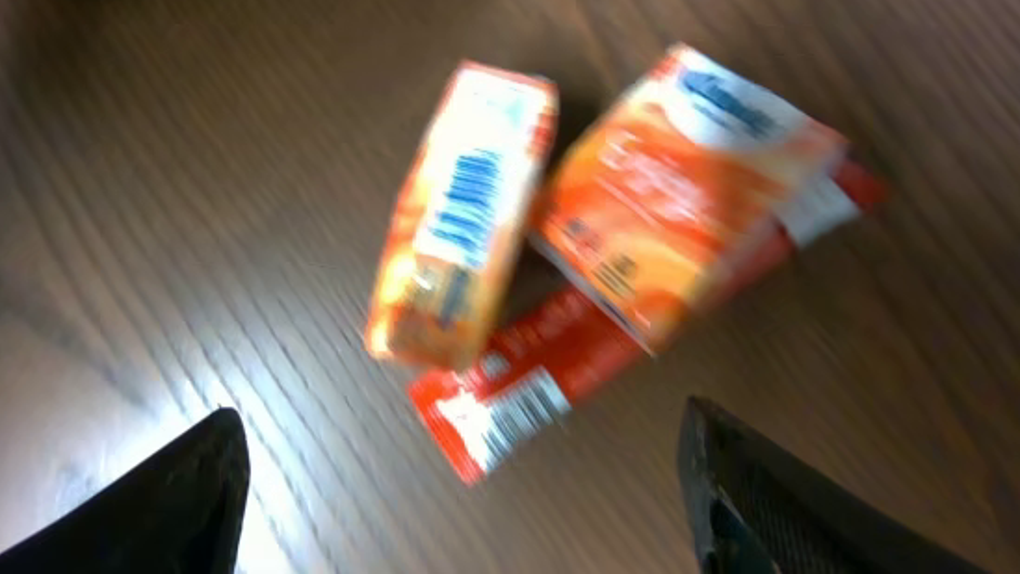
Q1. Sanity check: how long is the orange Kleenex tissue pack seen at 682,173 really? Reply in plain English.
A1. I make the orange Kleenex tissue pack seen at 682,173 about 2.9 inches.

